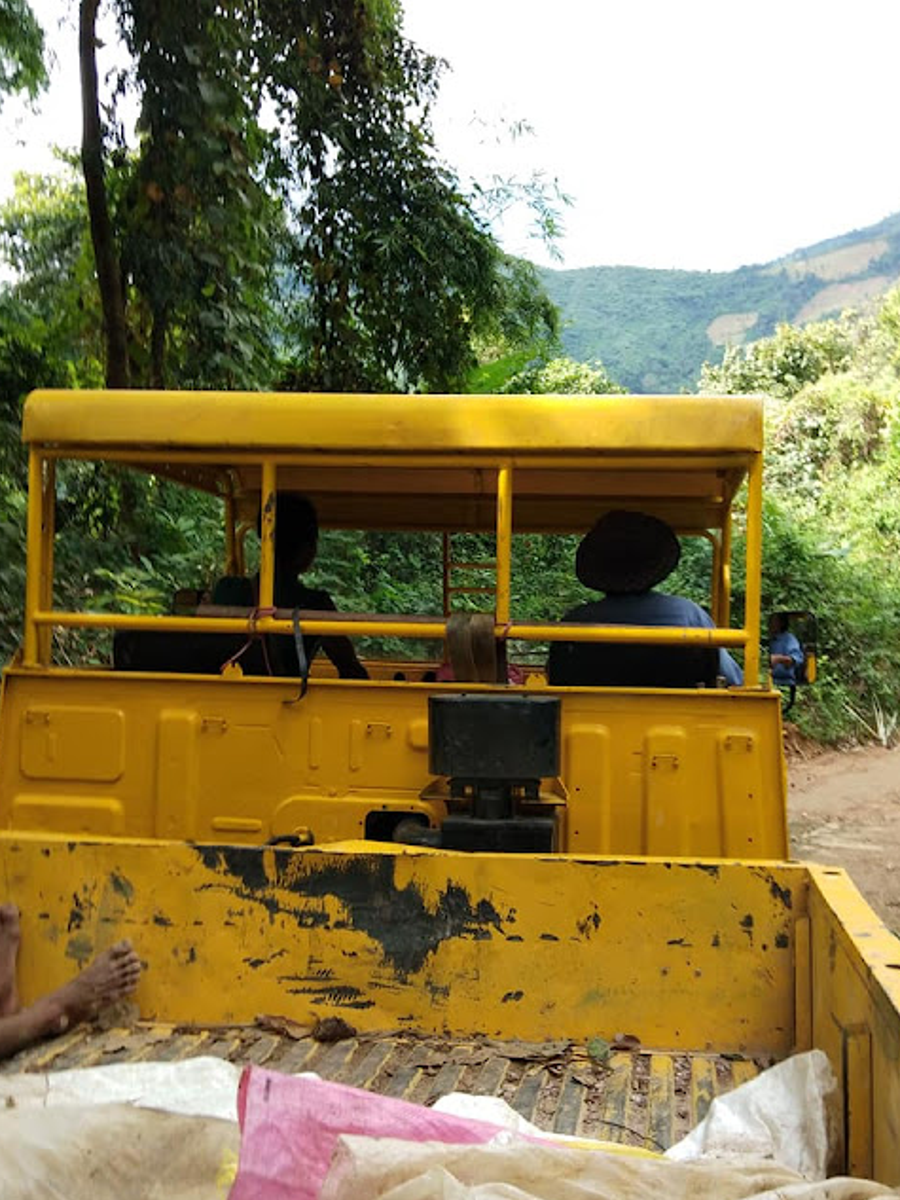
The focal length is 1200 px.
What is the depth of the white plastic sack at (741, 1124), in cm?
221.9
